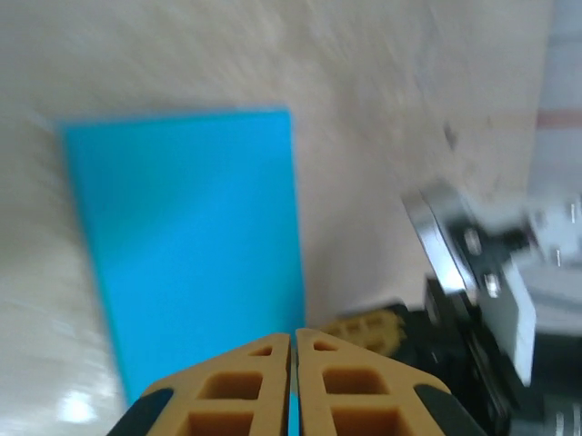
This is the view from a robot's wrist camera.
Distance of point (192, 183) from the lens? 13.5 centimeters.
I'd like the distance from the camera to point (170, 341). 13.8 centimeters.
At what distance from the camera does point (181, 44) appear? 12.4 centimeters.
